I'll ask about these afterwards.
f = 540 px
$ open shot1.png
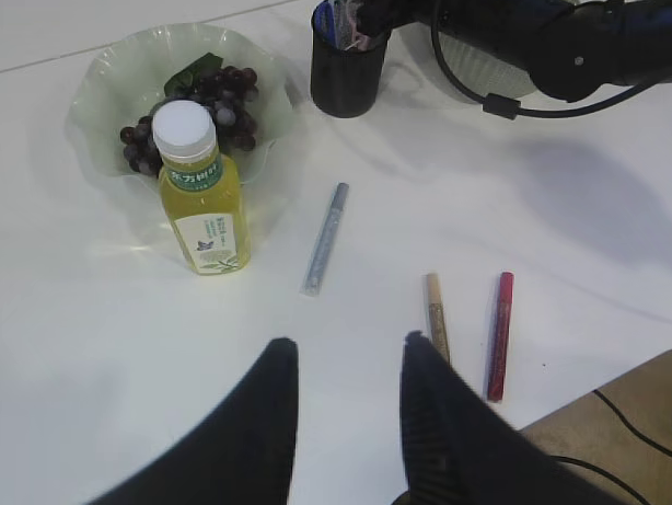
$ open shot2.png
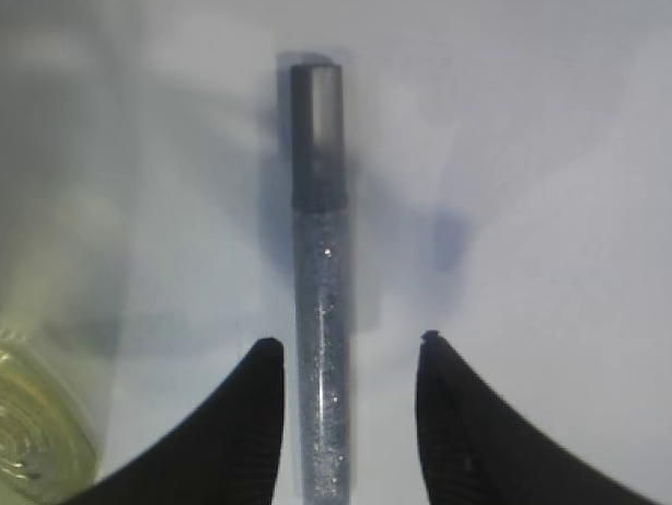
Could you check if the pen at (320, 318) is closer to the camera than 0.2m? yes
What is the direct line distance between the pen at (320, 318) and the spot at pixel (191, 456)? about 0.064m
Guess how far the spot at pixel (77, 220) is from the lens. about 0.137m
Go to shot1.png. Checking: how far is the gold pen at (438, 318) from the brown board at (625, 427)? about 0.217m
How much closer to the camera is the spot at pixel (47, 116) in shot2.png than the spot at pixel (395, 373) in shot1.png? 0.377m
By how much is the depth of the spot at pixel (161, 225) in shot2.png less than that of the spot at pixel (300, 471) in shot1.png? 0.329m
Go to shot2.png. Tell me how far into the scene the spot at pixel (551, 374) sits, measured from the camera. about 0.152m
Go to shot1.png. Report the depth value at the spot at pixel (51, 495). about 0.444m
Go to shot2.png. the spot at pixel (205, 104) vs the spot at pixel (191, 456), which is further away the spot at pixel (205, 104)
